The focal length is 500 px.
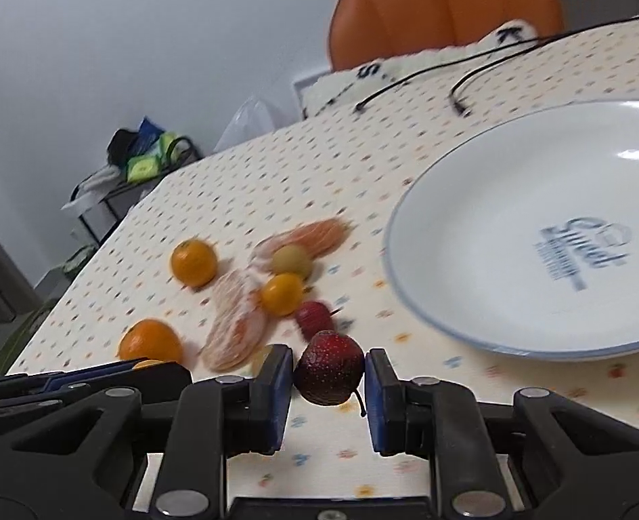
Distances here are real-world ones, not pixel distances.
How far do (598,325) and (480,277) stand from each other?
73 mm

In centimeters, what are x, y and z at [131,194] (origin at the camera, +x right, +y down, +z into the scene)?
(-81.6, -27.9, 207.5)

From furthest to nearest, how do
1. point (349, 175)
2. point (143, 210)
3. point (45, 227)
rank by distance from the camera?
1. point (45, 227)
2. point (143, 210)
3. point (349, 175)

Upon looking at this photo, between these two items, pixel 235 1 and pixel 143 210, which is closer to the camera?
pixel 143 210

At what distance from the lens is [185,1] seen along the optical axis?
5.529ft

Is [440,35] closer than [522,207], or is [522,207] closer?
[522,207]

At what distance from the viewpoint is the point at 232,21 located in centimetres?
171.3

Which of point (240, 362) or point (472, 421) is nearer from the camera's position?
point (472, 421)

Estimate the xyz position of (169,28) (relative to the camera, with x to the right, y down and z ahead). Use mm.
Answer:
(-591, -894, 1760)

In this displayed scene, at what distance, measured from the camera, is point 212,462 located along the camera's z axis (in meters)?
0.068

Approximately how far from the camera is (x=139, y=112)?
78.78 inches

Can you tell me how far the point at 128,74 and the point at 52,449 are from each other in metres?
2.137

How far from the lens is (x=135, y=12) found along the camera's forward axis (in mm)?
1732

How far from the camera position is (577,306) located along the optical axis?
0.210m

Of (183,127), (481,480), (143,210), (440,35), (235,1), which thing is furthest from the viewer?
(183,127)

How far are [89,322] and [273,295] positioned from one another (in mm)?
223

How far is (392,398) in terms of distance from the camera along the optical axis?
10.1 cm

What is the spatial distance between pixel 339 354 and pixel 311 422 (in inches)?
4.58

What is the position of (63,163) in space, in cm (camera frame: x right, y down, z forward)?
(-126.4, -46.3, 222.8)

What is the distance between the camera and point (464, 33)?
85.3 cm

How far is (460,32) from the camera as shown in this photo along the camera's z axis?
0.859m

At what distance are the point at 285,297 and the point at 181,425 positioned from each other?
226 mm
